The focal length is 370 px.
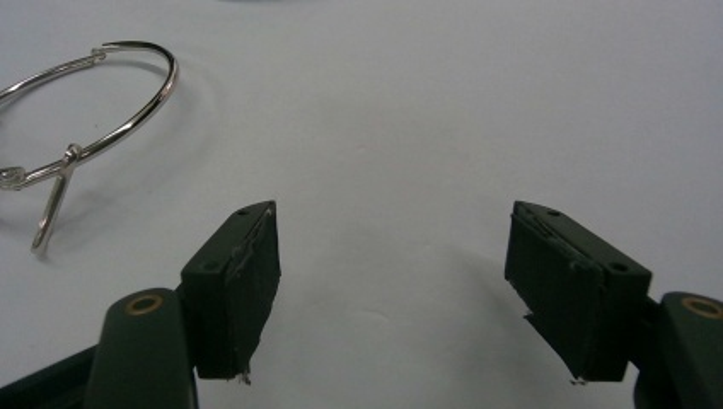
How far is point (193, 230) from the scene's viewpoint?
127 mm

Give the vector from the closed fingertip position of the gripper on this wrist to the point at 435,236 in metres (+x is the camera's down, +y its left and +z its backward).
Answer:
(0.002, -0.016, -0.011)

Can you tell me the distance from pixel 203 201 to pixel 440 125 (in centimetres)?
9.4

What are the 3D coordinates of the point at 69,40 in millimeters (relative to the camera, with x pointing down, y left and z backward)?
(-82, 143, -181)

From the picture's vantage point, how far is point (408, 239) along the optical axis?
4.84 inches

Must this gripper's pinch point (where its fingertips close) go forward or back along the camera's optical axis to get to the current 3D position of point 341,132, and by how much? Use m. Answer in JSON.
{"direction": "forward", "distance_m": 0.034}

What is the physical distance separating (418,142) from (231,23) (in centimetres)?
11.6

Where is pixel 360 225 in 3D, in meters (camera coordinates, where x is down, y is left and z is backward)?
(0.007, 0.000, -0.126)

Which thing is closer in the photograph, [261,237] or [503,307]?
[261,237]

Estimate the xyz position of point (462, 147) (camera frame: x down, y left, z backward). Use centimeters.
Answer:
(-2.2, -3.9, -14.1)

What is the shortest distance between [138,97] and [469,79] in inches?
5.64

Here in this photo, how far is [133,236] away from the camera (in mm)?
127

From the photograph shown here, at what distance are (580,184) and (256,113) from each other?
12.7 cm

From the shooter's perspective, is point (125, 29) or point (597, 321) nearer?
point (597, 321)

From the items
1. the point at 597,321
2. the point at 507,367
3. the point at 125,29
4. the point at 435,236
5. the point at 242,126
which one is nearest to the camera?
the point at 597,321

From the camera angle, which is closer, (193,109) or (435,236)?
(435,236)

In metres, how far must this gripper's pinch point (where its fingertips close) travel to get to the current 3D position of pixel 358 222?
0.017

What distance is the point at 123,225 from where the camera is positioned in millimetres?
129

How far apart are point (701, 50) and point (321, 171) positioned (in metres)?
0.178

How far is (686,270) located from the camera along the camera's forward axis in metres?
0.115

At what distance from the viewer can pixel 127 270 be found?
121 mm

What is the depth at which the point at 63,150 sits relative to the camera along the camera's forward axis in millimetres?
146

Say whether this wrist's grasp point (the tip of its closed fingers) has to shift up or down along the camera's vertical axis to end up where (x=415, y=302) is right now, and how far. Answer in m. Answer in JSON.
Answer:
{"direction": "down", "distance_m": 0.021}

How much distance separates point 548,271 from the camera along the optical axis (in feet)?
0.260

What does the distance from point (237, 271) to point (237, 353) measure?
14mm

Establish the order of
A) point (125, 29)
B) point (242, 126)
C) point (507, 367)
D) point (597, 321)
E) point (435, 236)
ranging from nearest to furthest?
point (597, 321), point (507, 367), point (435, 236), point (242, 126), point (125, 29)

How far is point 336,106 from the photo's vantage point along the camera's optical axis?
153mm
